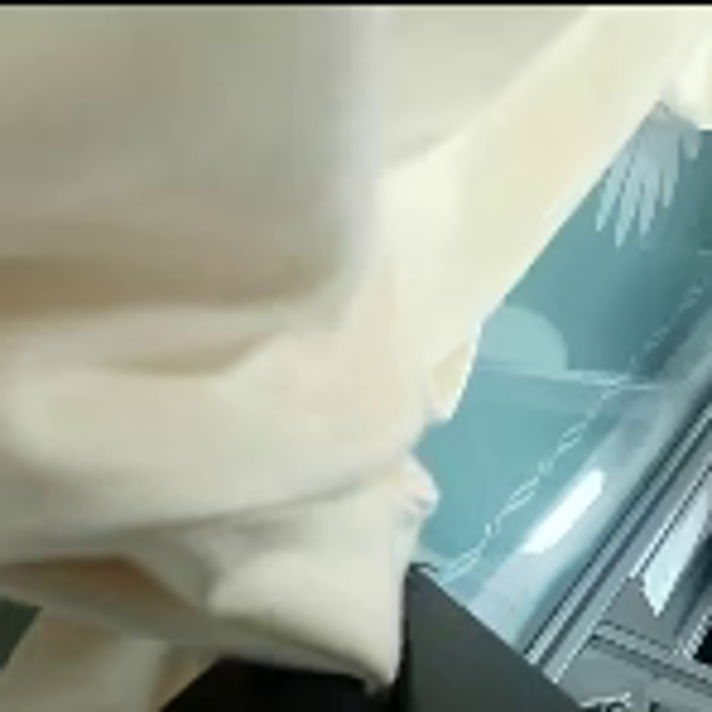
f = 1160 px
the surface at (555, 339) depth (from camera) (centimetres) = 33.2
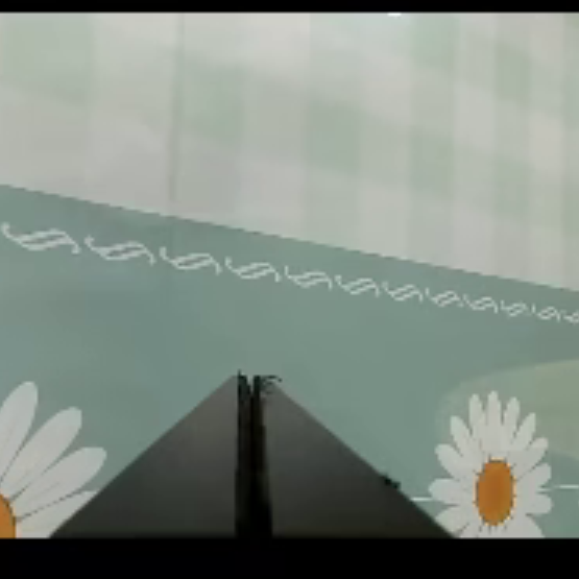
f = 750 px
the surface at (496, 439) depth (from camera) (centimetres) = 46.1
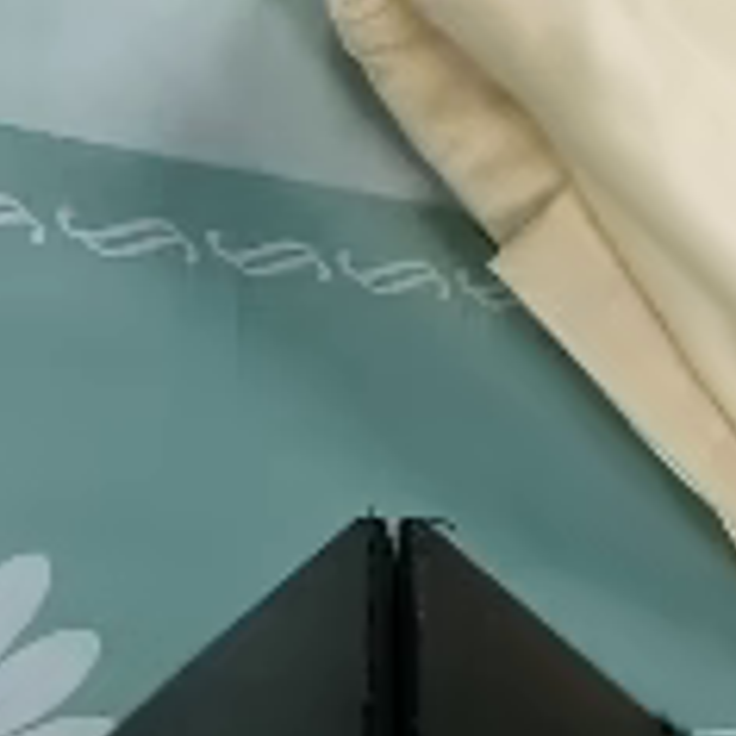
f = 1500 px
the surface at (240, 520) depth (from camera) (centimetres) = 32.5
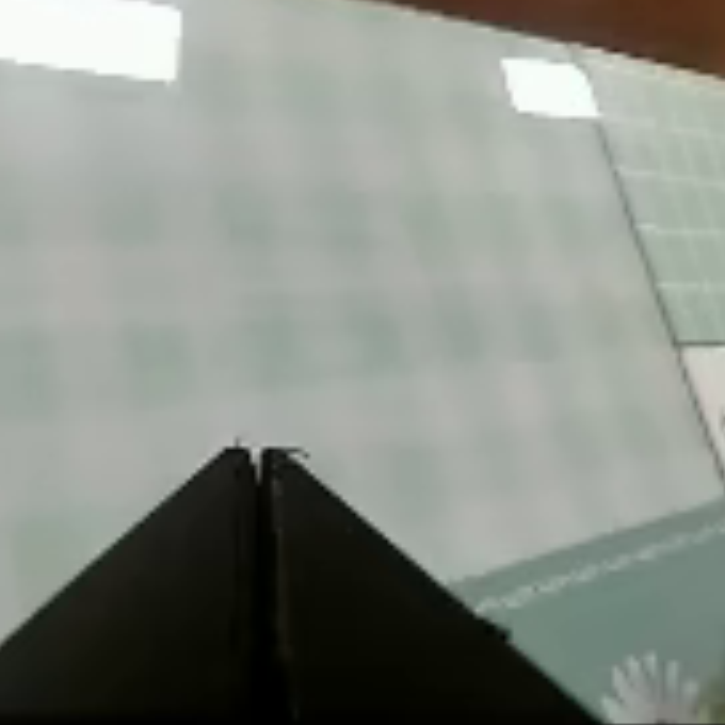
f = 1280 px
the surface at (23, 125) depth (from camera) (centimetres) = 57.6
